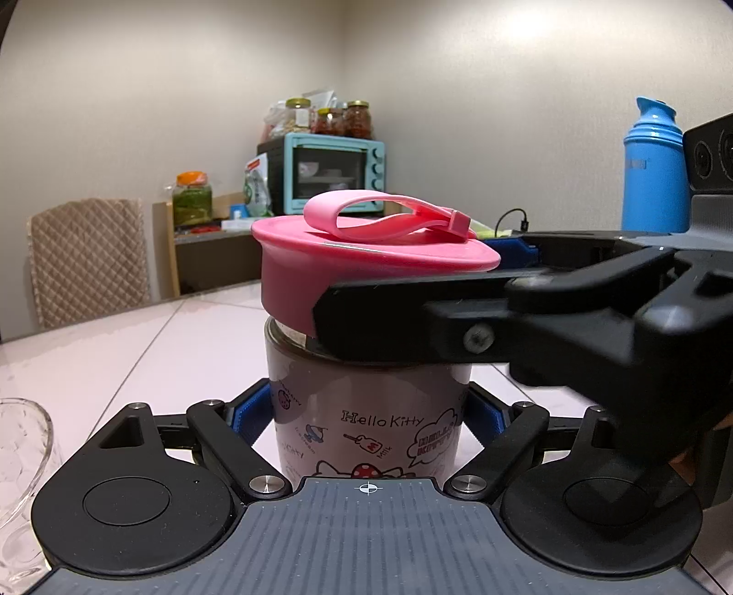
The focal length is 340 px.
Report the depth value at the pale tiled counter at pixel <151, 347>. (Unit: m)
=> It's roughly 0.328 m from the lens.
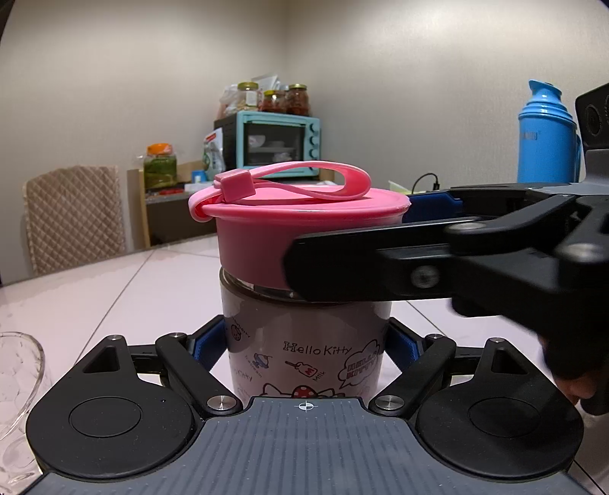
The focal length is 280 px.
Report the depth value at the grey Hello Kitty bottle at pixel <305, 343>. (Unit: m)
=> It's roughly 0.097 m from the lens.
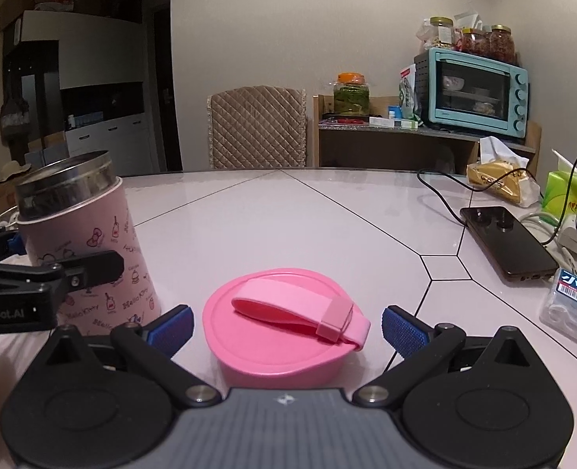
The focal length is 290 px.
Report the depth value at the spot at pixel <395, 155>. (Unit: m)
=> It's roughly 1.170 m from the lens.
